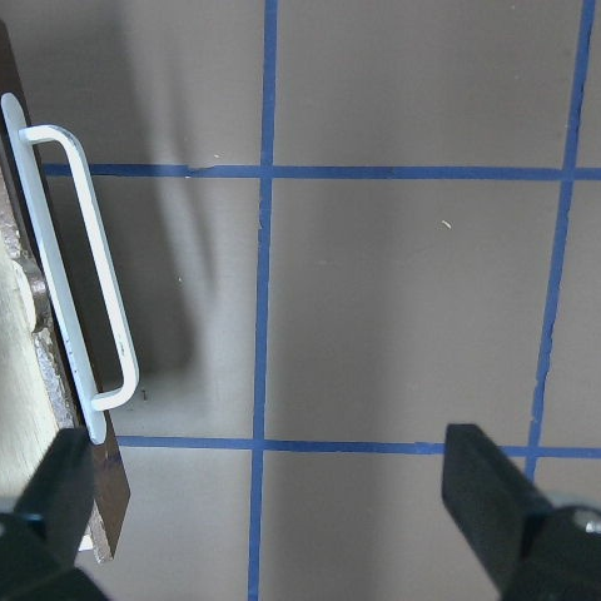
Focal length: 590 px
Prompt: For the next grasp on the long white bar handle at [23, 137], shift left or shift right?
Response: left

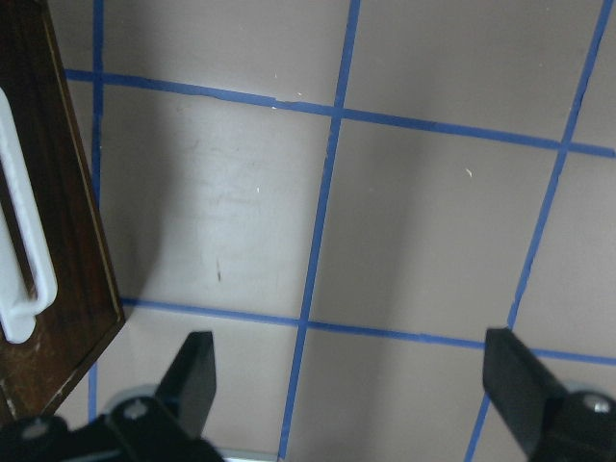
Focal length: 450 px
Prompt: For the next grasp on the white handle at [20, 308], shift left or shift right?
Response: left

